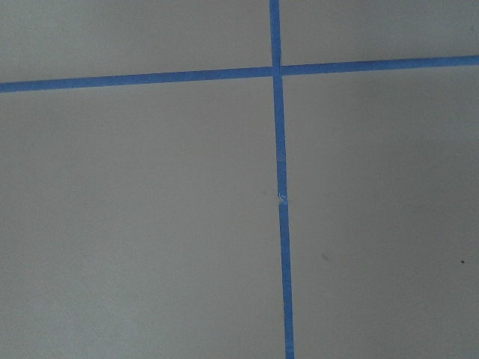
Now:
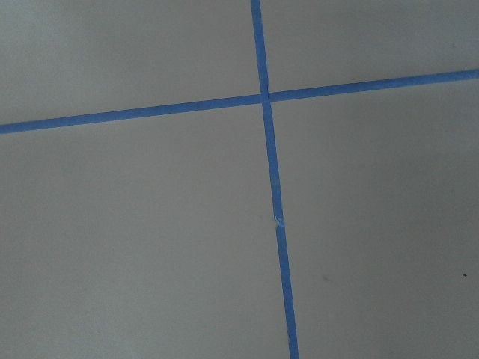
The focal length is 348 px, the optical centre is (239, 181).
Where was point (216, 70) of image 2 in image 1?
[228, 39]
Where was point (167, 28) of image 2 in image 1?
out of view
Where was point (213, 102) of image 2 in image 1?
[223, 72]
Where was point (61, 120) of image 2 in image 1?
[65, 81]
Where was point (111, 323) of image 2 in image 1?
[108, 290]
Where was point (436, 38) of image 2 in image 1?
[456, 20]
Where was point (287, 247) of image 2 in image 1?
[288, 225]
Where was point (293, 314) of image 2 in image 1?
[290, 291]
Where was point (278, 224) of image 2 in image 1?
[281, 200]
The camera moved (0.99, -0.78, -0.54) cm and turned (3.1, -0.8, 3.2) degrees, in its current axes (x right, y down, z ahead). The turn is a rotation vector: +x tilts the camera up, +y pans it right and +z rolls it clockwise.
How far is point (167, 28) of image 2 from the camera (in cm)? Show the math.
Match in image 1: out of view, so can't triangulate
Estimated depth ≈ 36.9 cm
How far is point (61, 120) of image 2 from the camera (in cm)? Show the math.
Match in image 1: (65, 81)
Lens distortion: small
Without the rotation = (65, 81) rotated by (-3.1, 0.8, -3.2) degrees = (69, 111)
Disparity in y = 111 − 120 = -9 px, too small to triangulate
Estimated depth ≈ 37.5 cm
